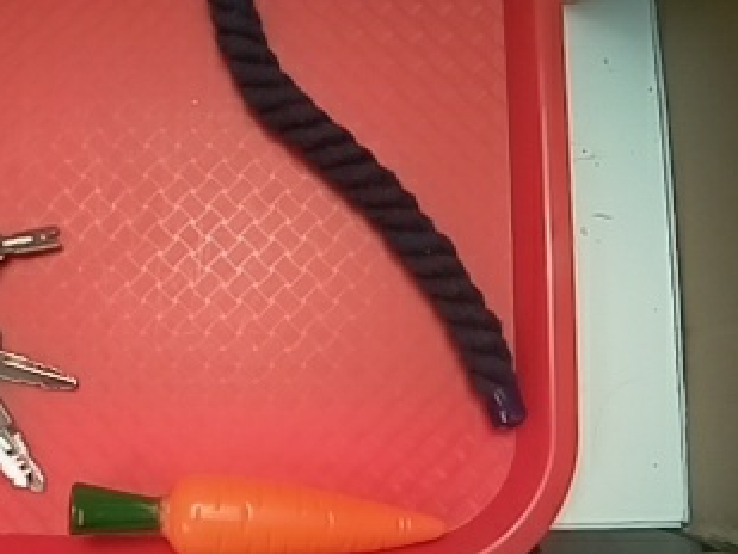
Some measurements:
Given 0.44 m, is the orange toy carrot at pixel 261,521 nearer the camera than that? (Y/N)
Y.
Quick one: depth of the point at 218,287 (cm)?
About 26 cm.
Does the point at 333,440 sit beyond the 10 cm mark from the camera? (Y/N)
Y.
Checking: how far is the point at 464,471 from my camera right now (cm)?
About 26 cm.
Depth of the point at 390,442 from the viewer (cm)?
About 26 cm.
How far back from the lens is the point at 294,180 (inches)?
About 11 in.
